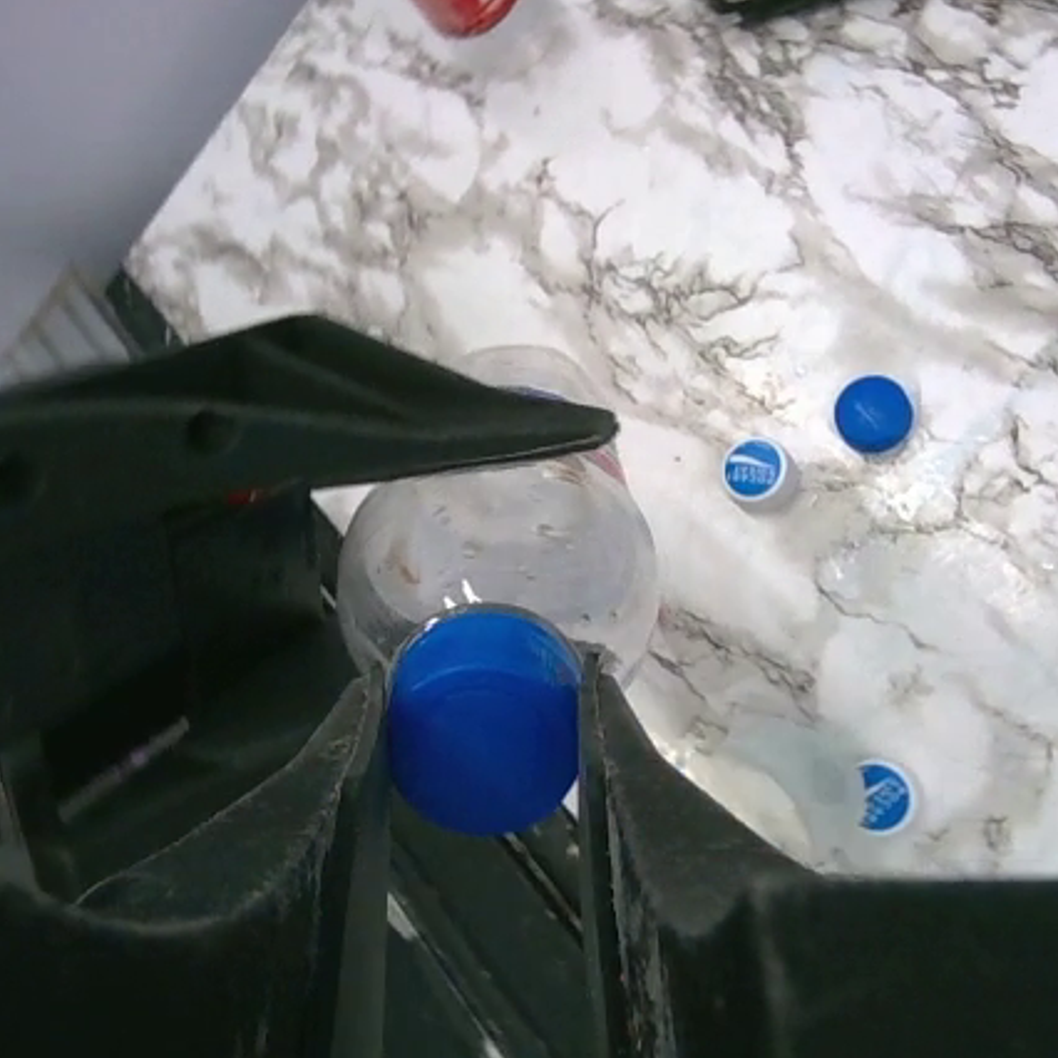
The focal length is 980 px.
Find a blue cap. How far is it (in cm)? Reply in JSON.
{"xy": [485, 681], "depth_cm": 13.0}
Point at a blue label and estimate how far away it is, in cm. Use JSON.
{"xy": [887, 793], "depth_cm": 36.3}
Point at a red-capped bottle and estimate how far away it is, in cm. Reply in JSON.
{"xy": [463, 3], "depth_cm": 47.4}
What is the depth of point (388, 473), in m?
0.182
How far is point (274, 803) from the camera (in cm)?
9.5
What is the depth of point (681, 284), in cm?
46.2
